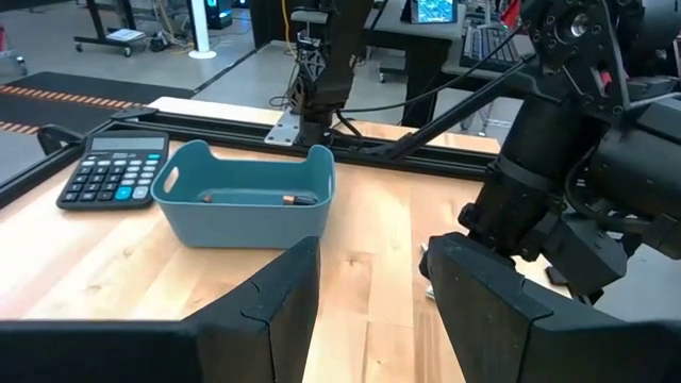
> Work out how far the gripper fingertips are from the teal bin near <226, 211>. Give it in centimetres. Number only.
28.8
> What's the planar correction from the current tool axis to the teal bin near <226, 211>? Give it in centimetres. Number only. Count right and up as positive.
[-13.5, -8.5]
